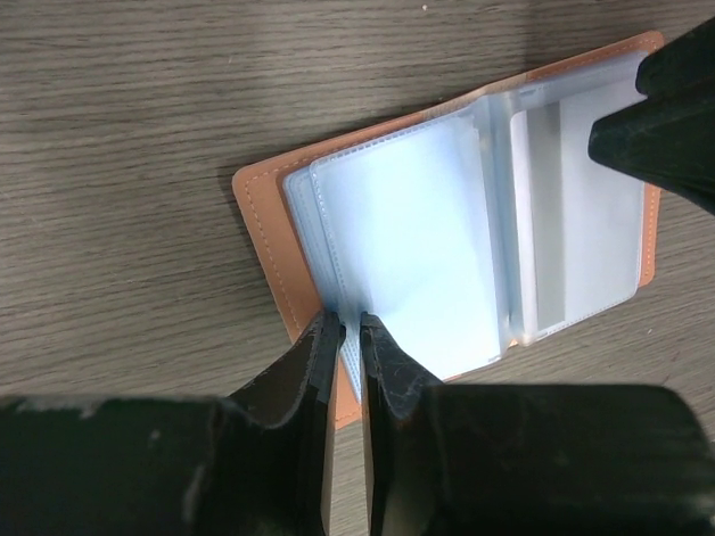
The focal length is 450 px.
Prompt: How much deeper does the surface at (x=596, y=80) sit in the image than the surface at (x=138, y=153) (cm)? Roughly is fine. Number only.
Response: 3

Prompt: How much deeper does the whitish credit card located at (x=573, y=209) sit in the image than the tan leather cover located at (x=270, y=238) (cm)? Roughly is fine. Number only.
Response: 3

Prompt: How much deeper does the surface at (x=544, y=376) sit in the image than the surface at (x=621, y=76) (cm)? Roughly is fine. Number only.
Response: 6

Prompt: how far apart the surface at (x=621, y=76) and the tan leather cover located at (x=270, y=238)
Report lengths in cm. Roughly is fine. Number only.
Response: 13

